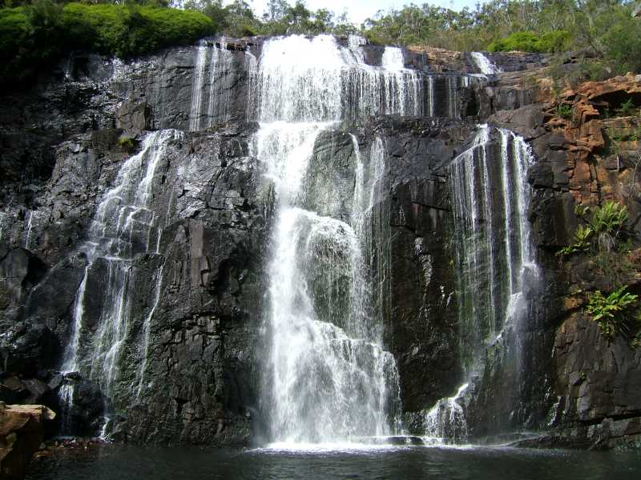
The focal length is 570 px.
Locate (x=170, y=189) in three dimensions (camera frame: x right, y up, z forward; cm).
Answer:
(-545, 184, 2058)

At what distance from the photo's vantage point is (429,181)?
63.2 ft

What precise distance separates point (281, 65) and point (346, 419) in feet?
57.1

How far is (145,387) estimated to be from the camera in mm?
16312

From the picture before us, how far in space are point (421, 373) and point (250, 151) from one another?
10139 millimetres

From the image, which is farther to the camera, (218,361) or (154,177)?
(154,177)

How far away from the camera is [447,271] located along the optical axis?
18297 millimetres

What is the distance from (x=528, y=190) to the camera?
1927cm

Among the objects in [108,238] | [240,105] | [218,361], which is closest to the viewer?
[218,361]

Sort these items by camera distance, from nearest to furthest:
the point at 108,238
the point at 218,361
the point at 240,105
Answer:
the point at 218,361
the point at 108,238
the point at 240,105

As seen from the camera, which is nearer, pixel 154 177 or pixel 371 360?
pixel 371 360

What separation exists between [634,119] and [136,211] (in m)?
18.3

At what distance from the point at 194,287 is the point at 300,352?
3.76m

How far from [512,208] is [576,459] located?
8206mm

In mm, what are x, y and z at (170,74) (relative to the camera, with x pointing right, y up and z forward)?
(-7287, 8026, 27531)

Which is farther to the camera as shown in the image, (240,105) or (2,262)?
(240,105)

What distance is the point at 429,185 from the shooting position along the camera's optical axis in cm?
1920

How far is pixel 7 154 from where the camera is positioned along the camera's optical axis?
23.5 meters

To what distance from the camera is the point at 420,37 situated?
183 ft

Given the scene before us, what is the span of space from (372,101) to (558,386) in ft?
47.3

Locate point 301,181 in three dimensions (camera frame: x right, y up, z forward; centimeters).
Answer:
(-68, 211, 2036)

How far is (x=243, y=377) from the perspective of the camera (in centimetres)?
1669

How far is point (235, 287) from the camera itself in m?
17.7
